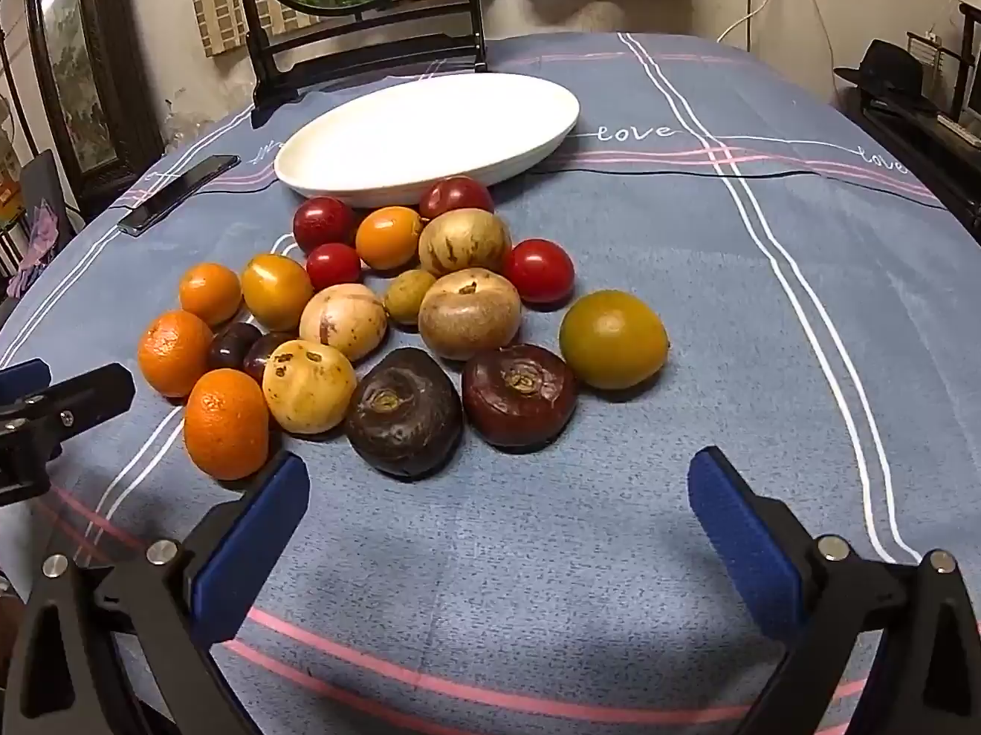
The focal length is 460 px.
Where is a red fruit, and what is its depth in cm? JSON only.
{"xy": [536, 269], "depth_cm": 20.5}
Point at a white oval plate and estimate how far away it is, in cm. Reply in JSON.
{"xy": [376, 151], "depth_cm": 37.4}
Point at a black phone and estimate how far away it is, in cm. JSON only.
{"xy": [190, 181], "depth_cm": 41.6}
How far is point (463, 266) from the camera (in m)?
0.208
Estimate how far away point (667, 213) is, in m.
0.260
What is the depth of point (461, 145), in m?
0.361
